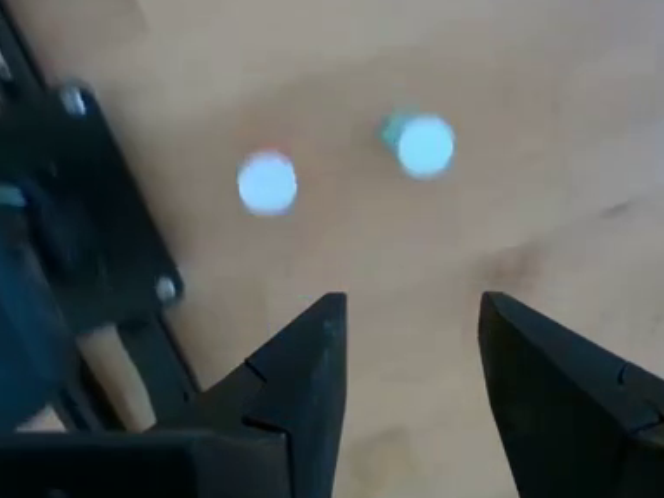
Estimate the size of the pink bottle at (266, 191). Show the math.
Physical size ≈ 2.9 cm
Edges: (266, 151), (266, 214)
Size in pixels = 214 - 151 = 63 px
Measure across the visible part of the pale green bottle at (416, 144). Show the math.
Physical size ≈ 2.9 cm
Edges: (395, 158), (448, 123)
Size in pixels = √((448 - 395)² + (158 - 123)²) = 64 px
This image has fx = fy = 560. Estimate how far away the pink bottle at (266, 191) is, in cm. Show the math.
Depth = focal length · physical size / size in pixels = 560 · 2.9 / 63 = 25.8 cm
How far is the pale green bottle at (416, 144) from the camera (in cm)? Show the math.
Depth = focal length · physical size / size in pixels = 560 · 2.9 / 64 = 25.4 cm
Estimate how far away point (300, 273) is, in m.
0.341
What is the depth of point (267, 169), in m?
0.258
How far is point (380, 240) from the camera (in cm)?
34.2
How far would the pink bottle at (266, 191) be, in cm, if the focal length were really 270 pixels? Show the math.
Depth = focal length · physical size / size in pixels = 270 · 2.9 / 63 = 12.4 cm
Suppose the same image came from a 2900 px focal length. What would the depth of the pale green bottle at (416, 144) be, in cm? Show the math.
Depth = focal length · physical size / size in pixels = 2900 · 2.9 / 64 = 131.4 cm
